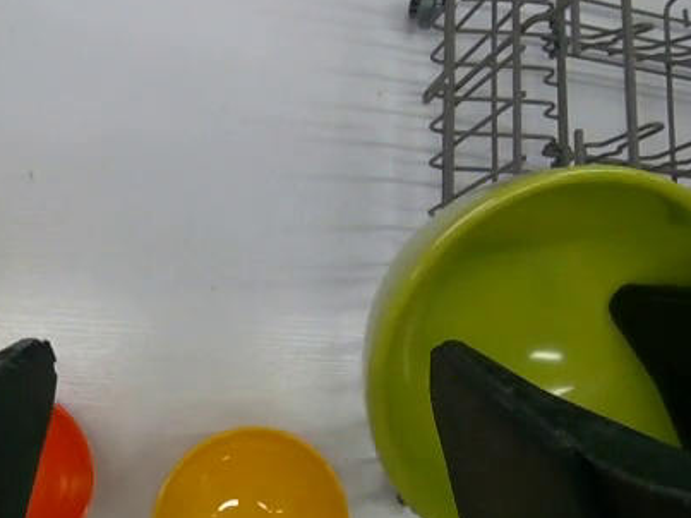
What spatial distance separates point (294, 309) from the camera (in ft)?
1.613

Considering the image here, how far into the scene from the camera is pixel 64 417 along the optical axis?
1.261 ft

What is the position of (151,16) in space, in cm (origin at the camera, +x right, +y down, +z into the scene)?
(-14.9, -18.6, 50.5)

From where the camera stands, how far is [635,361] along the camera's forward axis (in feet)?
0.673

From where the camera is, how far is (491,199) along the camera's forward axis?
0.166 metres

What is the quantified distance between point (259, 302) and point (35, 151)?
193mm

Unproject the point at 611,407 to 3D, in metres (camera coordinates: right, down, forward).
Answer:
(0.077, 0.044, 0.205)

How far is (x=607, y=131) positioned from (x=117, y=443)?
47.2 centimetres

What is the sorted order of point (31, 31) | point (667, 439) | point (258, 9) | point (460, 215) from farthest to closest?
point (258, 9), point (31, 31), point (667, 439), point (460, 215)

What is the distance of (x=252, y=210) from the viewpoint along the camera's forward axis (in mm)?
498

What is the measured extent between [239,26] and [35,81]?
16.2 cm

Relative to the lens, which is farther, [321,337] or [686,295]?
[321,337]

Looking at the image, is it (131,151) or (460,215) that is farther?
(131,151)

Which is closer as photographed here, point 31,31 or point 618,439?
point 618,439

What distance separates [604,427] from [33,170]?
17.57 inches

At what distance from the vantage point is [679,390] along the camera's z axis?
0.192 m

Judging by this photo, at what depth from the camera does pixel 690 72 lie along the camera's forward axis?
627 mm

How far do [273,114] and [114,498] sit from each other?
0.990 feet

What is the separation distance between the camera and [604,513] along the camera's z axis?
77 millimetres

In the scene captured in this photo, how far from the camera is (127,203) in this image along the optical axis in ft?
1.539

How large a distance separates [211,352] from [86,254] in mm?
111

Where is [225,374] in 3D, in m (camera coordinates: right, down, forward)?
(-0.085, 0.082, 0.465)

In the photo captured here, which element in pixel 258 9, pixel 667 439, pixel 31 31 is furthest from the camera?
pixel 258 9
